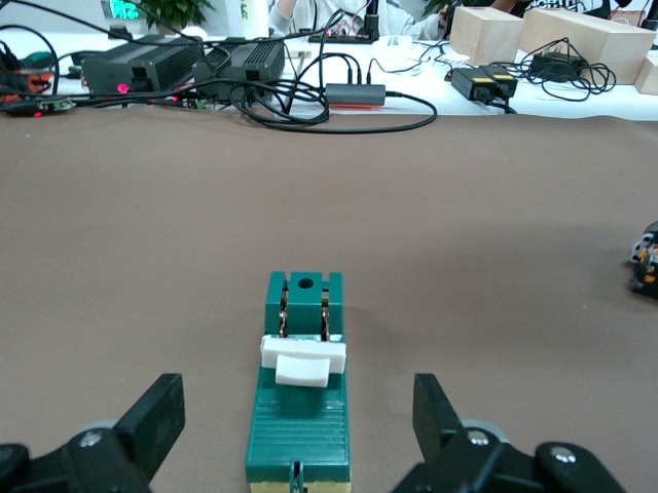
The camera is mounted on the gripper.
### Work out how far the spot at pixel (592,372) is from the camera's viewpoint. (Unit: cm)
Close to 23.1 centimeters.

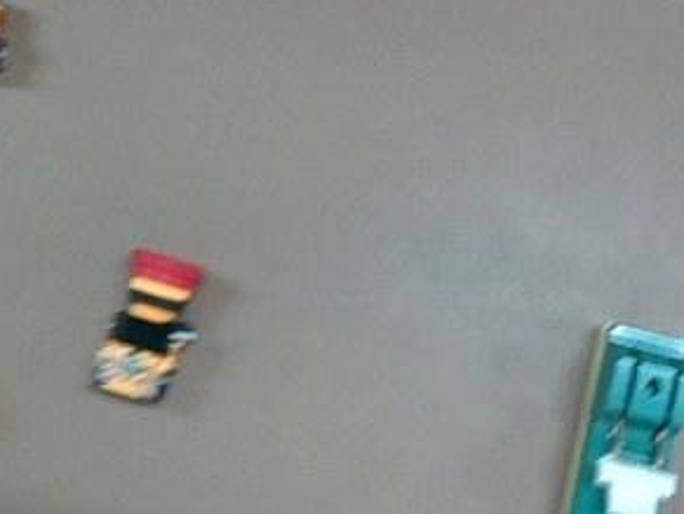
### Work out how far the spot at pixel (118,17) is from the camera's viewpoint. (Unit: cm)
Close to 52.4 centimeters.

